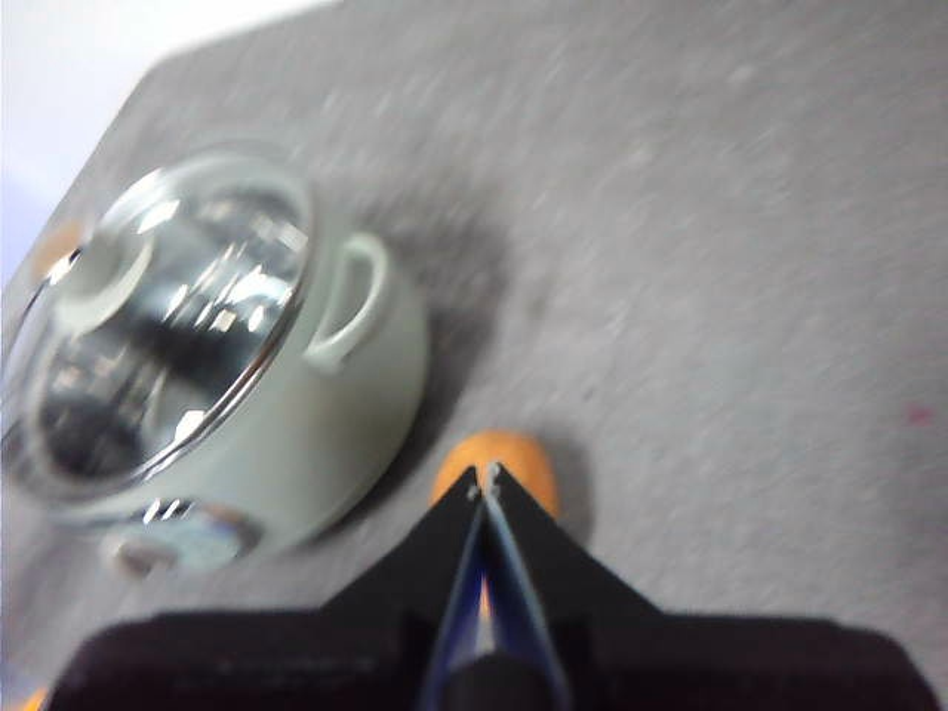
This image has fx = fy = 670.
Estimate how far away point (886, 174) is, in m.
0.37
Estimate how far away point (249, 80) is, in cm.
79.7
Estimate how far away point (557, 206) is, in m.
0.47
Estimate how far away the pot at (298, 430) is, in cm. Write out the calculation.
Actual span ≈ 20.3 cm
Opposite edges: (97, 529), (332, 213)
Apparent span = sqrt((332 - 97)^2 + (529 - 213)^2) = 394 px
Depth = focal length * actual span / apparent span = 670 * 20.3 / 394 = 34.5 cm
